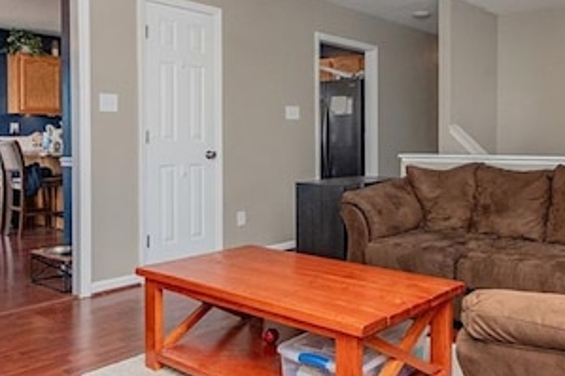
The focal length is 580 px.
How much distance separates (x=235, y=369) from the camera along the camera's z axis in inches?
98.3

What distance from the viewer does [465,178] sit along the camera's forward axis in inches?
152

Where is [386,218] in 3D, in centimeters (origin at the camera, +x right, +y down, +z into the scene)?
(67, 19, 362)

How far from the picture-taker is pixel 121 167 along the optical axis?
4.19 metres

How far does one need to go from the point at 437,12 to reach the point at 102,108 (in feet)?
12.0

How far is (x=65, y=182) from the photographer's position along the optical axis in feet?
15.1

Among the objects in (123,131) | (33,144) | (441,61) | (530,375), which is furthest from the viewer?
(33,144)

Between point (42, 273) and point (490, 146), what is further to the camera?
point (490, 146)

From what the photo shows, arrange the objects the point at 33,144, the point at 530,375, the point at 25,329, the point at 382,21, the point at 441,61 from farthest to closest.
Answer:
the point at 33,144 > the point at 382,21 > the point at 441,61 > the point at 25,329 > the point at 530,375

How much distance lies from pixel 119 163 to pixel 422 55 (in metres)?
4.26

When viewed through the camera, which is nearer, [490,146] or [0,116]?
[490,146]

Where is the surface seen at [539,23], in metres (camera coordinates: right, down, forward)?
(2.69, -1.72, 5.65)

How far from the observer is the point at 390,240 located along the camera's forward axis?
349cm

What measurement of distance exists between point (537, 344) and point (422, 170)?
3.02 m

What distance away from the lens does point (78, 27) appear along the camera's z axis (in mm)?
3898

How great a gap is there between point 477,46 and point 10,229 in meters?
5.38

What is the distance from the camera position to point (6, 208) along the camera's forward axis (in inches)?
260

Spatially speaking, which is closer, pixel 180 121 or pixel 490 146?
pixel 180 121

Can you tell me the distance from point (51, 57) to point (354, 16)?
3.96 m

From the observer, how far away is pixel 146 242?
4.39m

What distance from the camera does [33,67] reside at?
743 cm

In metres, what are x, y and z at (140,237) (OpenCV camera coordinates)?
(-0.99, 0.34, 4.34)

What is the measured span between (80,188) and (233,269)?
1705 mm
